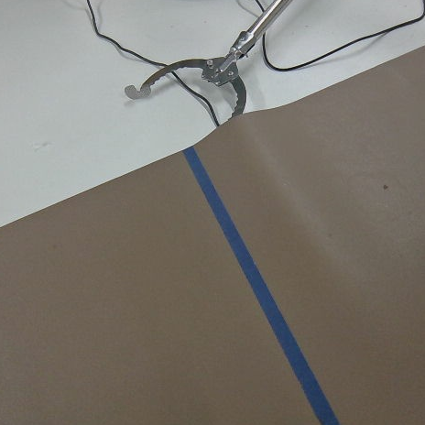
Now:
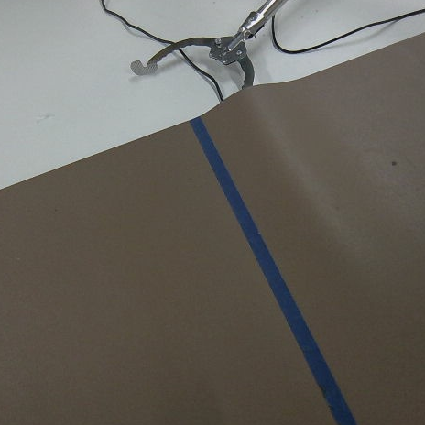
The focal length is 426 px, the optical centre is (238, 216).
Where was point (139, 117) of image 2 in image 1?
[135, 142]
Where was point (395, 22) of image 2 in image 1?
[385, 34]
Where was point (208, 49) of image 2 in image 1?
[200, 70]
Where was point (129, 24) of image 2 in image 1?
[122, 47]
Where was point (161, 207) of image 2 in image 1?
[157, 240]
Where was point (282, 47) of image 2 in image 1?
[274, 65]
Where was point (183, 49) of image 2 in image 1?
[176, 71]
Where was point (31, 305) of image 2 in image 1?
[33, 344]
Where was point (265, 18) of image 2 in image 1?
[255, 37]
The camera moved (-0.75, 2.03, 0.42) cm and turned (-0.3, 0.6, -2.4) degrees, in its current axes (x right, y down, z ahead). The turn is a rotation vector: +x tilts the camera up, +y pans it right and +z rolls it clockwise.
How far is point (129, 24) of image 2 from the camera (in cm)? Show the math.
Match in image 1: (122, 47)
Lens distortion: small
Corrected for the turn = (122, 47) rotated by (0.3, -0.6, 2.4) degrees = (124, 39)
Parallax in y = 39 − 24 = 15 px
Pixels from centre = 39 − 216 = -177 px
Depth = (focal length × move down − pixels from centre × move ahead) ÷ parallax = (426 × 2.03 − (-177) × 0.42) ÷ 15 = (864.78 − (-74.34)) ÷ 15 = 939.12 ÷ 15 = 62.6 cm
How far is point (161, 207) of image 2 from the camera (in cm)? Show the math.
Match in image 1: (157, 240)
Lens distortion: small
Corrected for the turn = (157, 240) rotated by (0.3, -0.6, 2.4) degrees = (152, 234)
Parallax in y = 234 − 207 = 27 px
Pixels from centre = 234 − 216 = 18 px
Depth = (focal length × move down − pixels from centre × move ahead) ÷ parallax = (426 × 2.03 − 18 × 0.42) ÷ 27 = (864.78 − 7.56) ÷ 27 = 857.22 ÷ 27 = 31.7 cm
